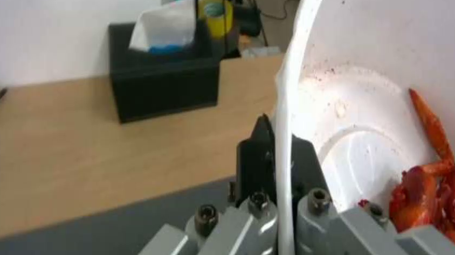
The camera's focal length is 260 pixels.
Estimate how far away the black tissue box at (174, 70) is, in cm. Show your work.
True span ≈ 20.6 cm
Opposite edges: (110, 73), (219, 69)
Span in pixels = sqrt((219 - 110)^2 + (73 - 69)^2) = 109 px
Distance = focal length * true span / span in pixels = 260 * 20.6 / 109 = 49.1 cm
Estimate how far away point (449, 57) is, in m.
0.208
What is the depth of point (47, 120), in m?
0.523
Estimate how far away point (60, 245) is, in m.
0.406
